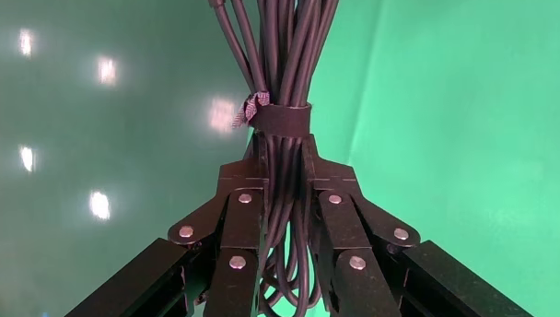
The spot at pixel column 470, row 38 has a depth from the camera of 11.8 inches.
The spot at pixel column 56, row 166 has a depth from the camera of 23.7 inches.
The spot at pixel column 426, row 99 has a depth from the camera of 12.8 inches.
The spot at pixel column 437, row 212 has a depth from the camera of 13.5 inches.
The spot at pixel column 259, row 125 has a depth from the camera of 5.8 inches.
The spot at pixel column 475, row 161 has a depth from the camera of 12.6 inches.
